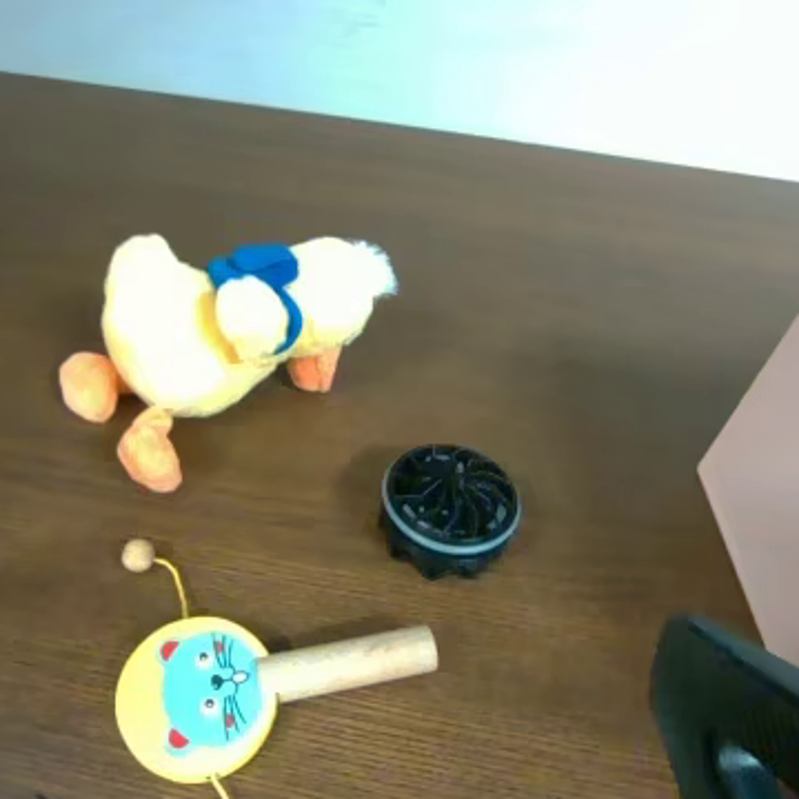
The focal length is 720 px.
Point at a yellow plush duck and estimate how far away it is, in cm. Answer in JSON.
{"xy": [205, 329], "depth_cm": 28.0}
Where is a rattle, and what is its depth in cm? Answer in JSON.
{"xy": [205, 684], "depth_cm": 22.1}
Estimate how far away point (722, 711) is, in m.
0.080
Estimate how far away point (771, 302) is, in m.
0.430
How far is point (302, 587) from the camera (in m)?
0.263
